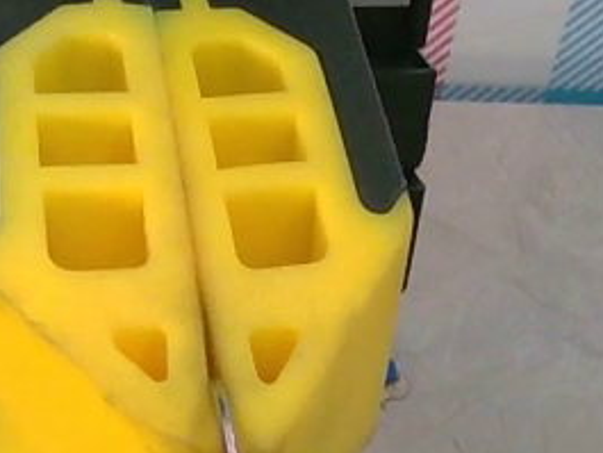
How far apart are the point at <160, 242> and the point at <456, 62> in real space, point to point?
671 millimeters.
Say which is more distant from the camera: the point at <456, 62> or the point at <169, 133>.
The point at <456, 62>.
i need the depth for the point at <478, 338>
449 millimeters.
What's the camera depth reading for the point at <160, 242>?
90 millimeters.
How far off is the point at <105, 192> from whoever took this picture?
92 millimeters.
